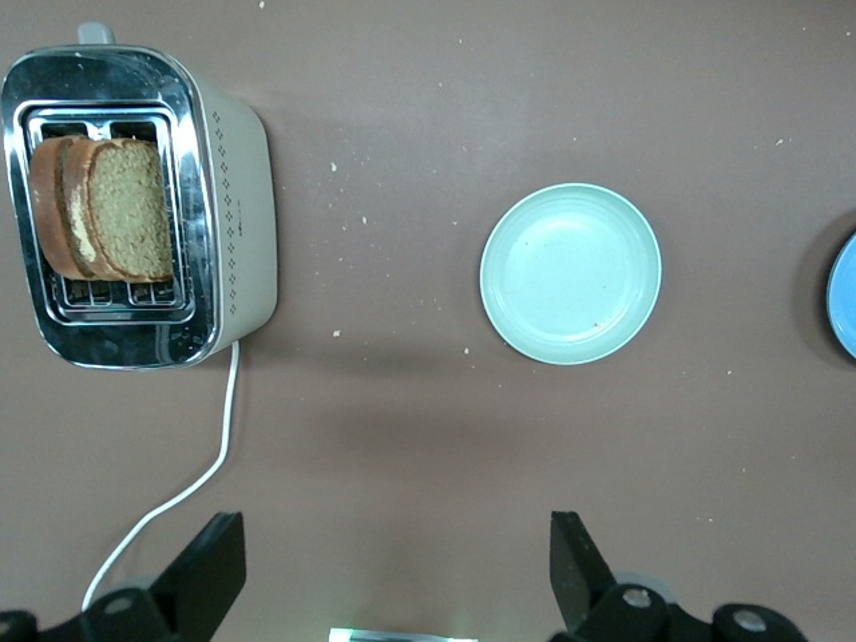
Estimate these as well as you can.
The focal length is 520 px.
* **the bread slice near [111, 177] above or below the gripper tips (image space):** above
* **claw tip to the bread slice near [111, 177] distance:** 0.341m
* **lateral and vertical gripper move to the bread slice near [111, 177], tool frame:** left by 0.218m and up by 0.150m
